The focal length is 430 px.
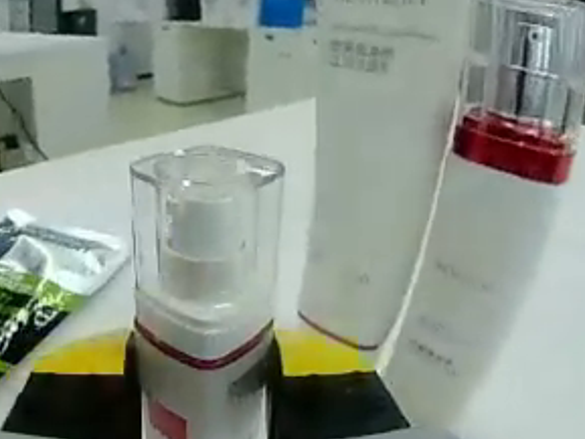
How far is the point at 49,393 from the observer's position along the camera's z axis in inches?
2.85

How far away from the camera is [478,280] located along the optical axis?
0.402ft

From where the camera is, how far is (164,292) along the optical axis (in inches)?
3.39

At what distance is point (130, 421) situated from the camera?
7.4cm

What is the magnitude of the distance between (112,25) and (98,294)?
4.38 meters

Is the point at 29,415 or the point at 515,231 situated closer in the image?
the point at 29,415

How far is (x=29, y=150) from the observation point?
1699 millimetres

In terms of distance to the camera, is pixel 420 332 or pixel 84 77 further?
pixel 84 77

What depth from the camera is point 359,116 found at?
0.14 metres

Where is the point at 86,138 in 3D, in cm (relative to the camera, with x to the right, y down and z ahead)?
(-97.2, -37.0, 183.4)

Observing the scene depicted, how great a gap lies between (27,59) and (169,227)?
1.87 meters

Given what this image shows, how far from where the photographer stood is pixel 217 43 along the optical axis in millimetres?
3432

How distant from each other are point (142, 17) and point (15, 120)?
9.396ft

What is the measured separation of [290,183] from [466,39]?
0.979 feet

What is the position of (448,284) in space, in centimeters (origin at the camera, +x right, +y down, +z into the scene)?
(5.0, 2.2, 13.0)

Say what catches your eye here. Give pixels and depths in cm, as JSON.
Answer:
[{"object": "red-collared bottle", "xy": [490, 219], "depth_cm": 11.5}, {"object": "tall white tube", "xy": [383, 118], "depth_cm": 13.3}, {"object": "small pump bottle", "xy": [203, 282], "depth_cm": 8.4}]

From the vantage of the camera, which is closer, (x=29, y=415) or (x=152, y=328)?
(x=29, y=415)

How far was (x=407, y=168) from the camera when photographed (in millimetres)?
135
